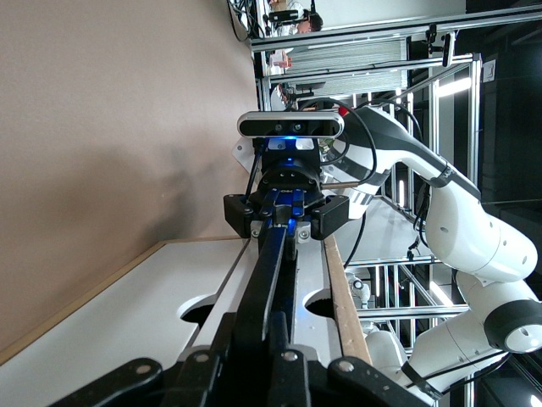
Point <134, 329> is 2.9 inches above the table.
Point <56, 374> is 1.9 inches above the table.
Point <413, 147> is 13.9 inches above the table.
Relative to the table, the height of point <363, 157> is 10.8 inches.
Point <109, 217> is 0.0 inches above the table.
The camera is 7.5 inches above the table.
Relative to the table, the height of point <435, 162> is 15.3 inches.
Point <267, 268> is 6.5 inches above the table.
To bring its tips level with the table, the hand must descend 6.2 inches.
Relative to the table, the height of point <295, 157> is 7.0 inches.
